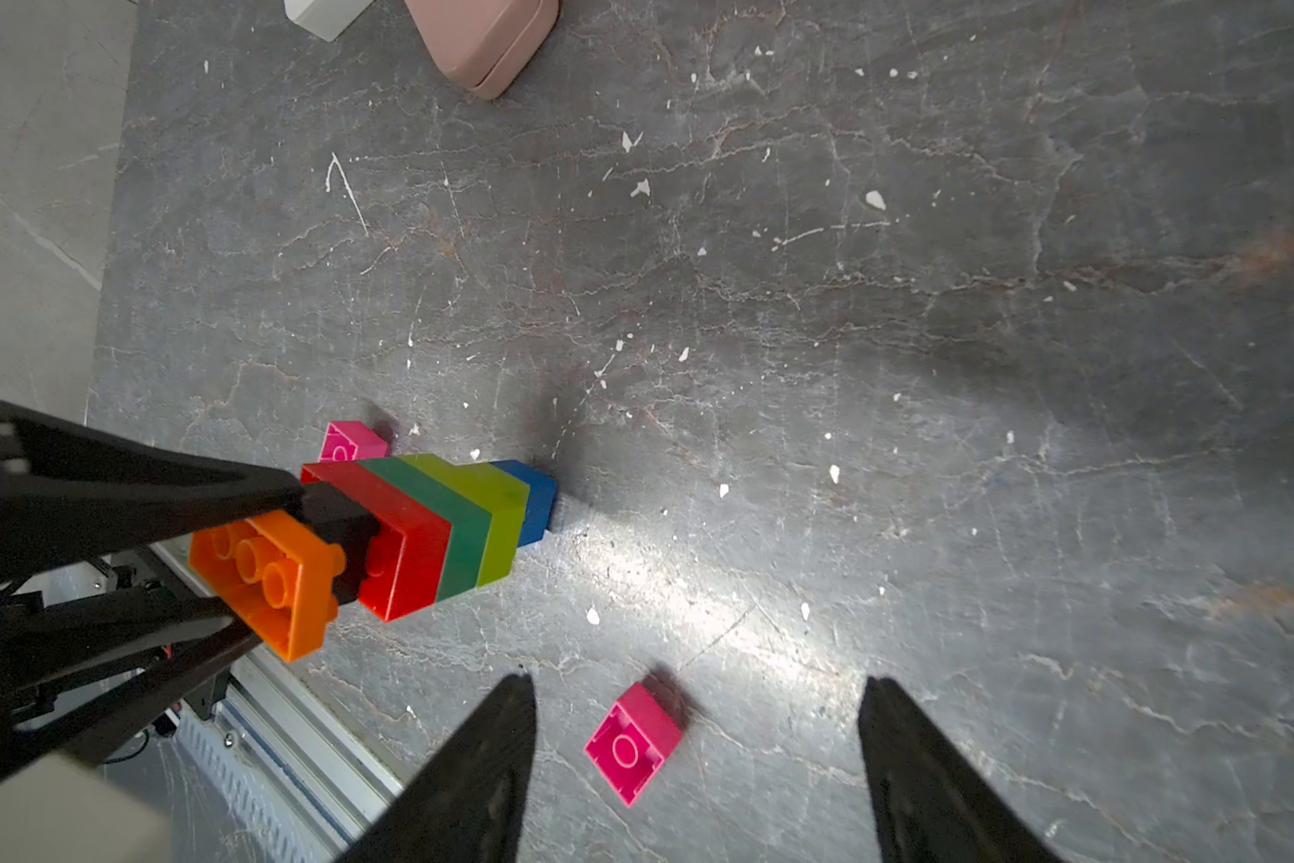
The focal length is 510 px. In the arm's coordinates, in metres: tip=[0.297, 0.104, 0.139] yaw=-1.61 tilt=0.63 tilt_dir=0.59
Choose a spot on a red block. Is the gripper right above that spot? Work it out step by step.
Red block: at (408, 546)
Where the gripper would land: (830, 551)
Offset right in the picture ≈ -0.129 m
Offset up in the picture ≈ 0.007 m
Picture right, in the arm's axes = (cos(yaw), sin(yaw)) = (cos(-1.61), sin(-1.61)) = (-0.039, -0.999)
Picture up, in the arm's axes = (-sin(yaw), cos(yaw)) = (0.999, -0.039)
Move = offset right × picture right + offset up × picture up = -0.129 × (-0.039, -0.999) + 0.007 × (0.999, -0.039) = (0.012, 0.129) m
New position = tip + move = (0.297, 0.104) + (0.012, 0.129) = (0.309, 0.233) m
Distance to move = √(0.012² + 0.129²) = 0.130 m
Lined up (within 0.02 m)? 0.130 ≥ 0.02, so no
